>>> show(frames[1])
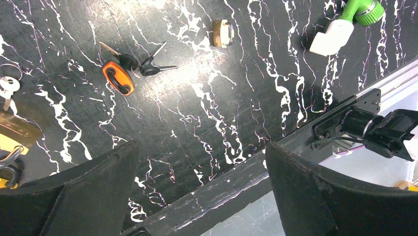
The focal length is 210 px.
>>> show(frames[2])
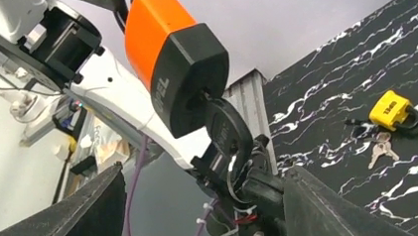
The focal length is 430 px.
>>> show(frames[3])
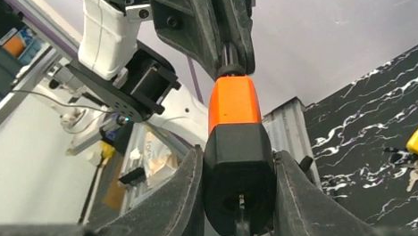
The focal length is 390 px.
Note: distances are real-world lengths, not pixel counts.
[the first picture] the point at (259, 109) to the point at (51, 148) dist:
0.34 m
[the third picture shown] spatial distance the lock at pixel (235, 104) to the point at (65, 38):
0.73 m
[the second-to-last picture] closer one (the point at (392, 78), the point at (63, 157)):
the point at (392, 78)
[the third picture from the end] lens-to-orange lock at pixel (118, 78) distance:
0.25 m
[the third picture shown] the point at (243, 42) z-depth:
0.17 m
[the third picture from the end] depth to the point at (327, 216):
0.07 m
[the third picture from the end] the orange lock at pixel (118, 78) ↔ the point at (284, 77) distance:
0.29 m
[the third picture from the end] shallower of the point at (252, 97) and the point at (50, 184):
the point at (50, 184)
